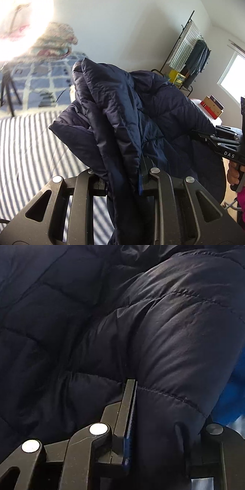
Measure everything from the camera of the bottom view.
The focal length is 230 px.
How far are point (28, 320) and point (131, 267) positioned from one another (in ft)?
0.283

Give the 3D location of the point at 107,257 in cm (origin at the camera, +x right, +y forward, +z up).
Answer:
(-1.5, 16.7, 8.7)

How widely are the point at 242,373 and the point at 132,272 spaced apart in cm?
21.8

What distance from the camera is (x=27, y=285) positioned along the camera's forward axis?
0.155 meters

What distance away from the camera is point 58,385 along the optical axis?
13.1 cm

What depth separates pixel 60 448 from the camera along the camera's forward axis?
7.2 cm

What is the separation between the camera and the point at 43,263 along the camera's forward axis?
159 mm

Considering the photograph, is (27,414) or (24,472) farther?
(27,414)

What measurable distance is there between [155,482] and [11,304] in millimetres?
147

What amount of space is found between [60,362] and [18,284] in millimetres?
72

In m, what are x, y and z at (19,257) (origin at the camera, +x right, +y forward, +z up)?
(-0.087, 0.157, 0.084)

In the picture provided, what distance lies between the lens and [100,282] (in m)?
0.157

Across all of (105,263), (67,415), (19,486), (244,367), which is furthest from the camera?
(244,367)

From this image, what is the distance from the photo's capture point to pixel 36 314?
0.144 meters

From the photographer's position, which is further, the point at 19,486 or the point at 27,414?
the point at 27,414

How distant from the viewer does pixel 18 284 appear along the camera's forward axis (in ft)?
0.504

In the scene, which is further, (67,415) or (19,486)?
(67,415)

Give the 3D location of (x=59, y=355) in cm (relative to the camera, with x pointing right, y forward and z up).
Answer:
(-4.0, 14.3, 0.6)

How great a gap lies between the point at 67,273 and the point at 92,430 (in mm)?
125

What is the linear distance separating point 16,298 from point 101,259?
2.89 inches

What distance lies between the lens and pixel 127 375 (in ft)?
0.415

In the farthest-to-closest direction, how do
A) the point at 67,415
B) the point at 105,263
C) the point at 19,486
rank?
the point at 105,263
the point at 67,415
the point at 19,486

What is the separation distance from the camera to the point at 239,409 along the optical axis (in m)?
0.292
